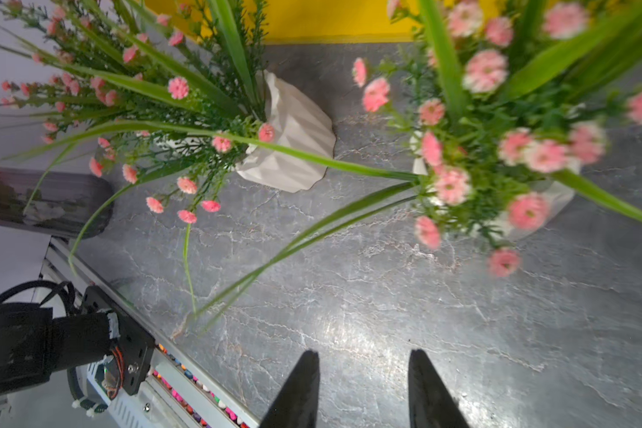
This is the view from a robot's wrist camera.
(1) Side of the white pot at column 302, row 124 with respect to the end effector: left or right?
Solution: left
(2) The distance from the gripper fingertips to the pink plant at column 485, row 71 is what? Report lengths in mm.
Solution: The gap is 96 millimetres.
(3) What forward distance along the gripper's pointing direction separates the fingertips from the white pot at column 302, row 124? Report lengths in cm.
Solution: Around 19.0 centimetres to go.
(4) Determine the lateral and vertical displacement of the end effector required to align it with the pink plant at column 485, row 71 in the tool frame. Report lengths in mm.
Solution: It's 36 millimetres right and 83 millimetres up.
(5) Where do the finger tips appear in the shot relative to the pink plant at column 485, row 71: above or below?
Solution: In the shot, the finger tips are below the pink plant at column 485, row 71.
